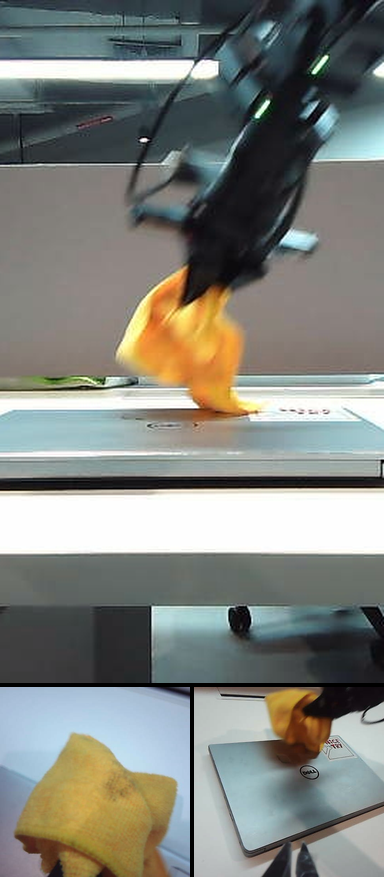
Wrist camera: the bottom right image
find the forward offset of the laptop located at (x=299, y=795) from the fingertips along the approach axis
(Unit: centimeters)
Approximately 23.4cm.
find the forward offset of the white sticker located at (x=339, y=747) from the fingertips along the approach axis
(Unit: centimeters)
Approximately 42.4cm.
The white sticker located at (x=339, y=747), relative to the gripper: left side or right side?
Right.
